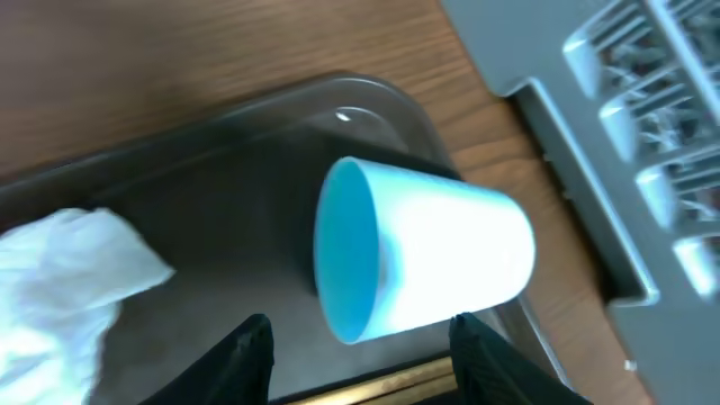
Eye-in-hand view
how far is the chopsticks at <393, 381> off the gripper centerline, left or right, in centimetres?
That's 1.6 cm to the right.
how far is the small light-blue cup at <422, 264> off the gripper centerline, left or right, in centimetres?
That's 2.2 cm to the right.
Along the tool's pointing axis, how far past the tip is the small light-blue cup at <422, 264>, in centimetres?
That'd be 3.7 cm.
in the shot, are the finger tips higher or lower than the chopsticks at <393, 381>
In the shot, the finger tips appear higher than the chopsticks at <393, 381>.
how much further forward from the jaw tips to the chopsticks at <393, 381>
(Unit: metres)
The chopsticks at <393, 381>: 0.055 m.
